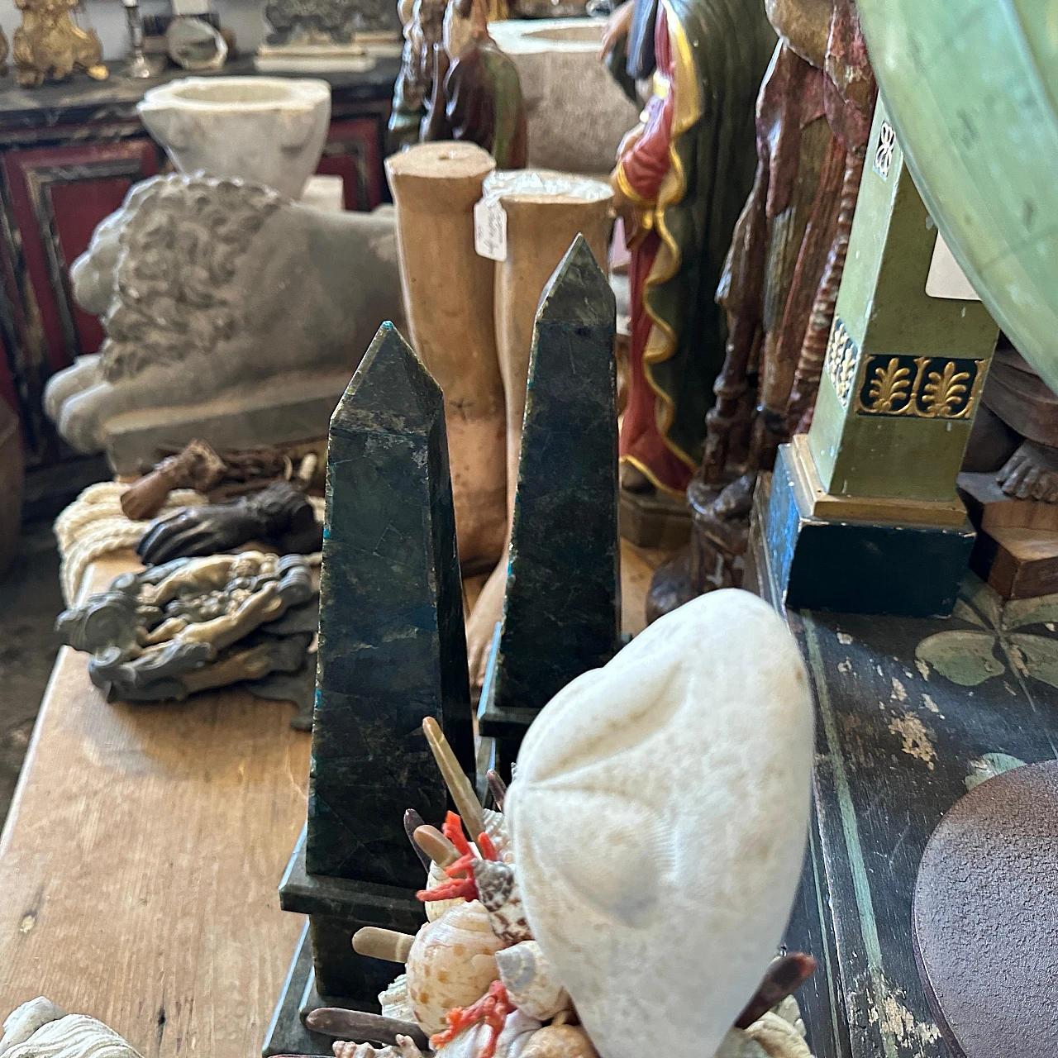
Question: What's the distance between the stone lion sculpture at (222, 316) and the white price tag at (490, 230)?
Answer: roughly 605 mm

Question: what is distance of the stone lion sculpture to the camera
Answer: roughly 1987 mm

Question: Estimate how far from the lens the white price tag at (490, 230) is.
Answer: roughly 1506 mm

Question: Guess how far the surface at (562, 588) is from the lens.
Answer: roughly 1123 mm

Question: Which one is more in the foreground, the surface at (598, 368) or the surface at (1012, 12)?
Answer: the surface at (1012, 12)

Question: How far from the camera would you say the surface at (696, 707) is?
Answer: roughly 819 mm

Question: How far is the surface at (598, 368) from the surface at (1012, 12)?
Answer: roughly 402 mm

